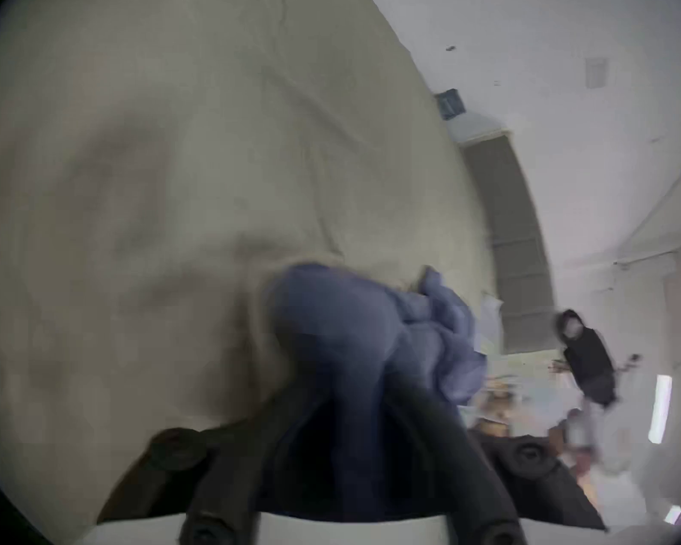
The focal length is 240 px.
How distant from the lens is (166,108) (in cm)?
7.0

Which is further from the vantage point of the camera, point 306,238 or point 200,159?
point 306,238

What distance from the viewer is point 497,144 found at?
100.4 centimetres

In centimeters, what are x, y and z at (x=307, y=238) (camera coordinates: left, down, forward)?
(1.9, -1.9, 13.5)

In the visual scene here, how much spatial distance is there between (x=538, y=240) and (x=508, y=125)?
725 mm

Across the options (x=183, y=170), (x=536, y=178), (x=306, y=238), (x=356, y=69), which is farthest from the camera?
(x=536, y=178)

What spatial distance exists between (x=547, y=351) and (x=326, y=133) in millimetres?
1122

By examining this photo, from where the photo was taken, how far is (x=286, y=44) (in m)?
0.13

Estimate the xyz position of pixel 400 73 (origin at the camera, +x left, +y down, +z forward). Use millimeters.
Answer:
(-125, -435, 400)

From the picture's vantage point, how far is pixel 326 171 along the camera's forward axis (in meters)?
0.15

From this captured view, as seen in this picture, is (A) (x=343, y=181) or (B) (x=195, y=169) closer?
(B) (x=195, y=169)

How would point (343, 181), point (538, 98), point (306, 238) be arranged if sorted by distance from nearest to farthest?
point (306, 238) → point (343, 181) → point (538, 98)

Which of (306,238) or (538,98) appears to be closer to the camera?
(306,238)

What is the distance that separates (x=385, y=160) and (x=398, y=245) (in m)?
0.09

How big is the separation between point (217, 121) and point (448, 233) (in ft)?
1.40

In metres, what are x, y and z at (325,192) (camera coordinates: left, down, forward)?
(0.010, -0.052, 0.153)

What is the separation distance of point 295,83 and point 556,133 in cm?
171.6

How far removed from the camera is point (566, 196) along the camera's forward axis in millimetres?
1463

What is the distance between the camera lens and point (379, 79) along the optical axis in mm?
277

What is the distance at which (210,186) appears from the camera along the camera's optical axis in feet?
0.30

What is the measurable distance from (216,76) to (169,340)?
0.416 ft

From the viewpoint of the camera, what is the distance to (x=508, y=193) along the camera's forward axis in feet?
3.07

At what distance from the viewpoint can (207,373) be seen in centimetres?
8.1
